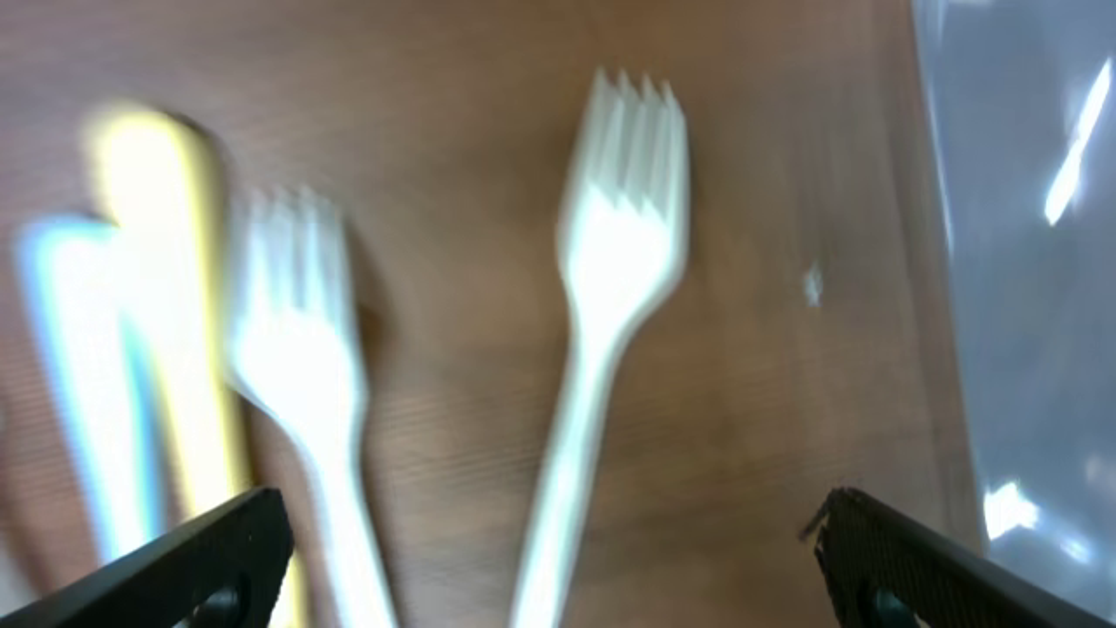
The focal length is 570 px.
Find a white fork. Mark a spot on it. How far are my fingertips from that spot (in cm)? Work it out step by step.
Where the fingertips would meet: pixel (553, 516), depth ≈ 9.5 cm
White fork: pixel (292, 342), depth ≈ 13.5 cm
Ahead = object depth - fingertip depth = 13.5 - 9.5 = 4.0 cm
Right of the fingertips ≈ -6.3 cm
Down from the fingertips ≈ -2.7 cm
Total distance = sqrt(ahead^2 + right^2 + down^2) = sqrt(4.0^2 + (-6.3)^2 + (-2.7)^2) = 7.9 cm
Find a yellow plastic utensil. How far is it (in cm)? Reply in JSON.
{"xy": [152, 159], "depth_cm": 13.4}
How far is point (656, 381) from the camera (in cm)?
15.7
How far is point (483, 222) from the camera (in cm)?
14.9
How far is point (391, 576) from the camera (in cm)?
16.0
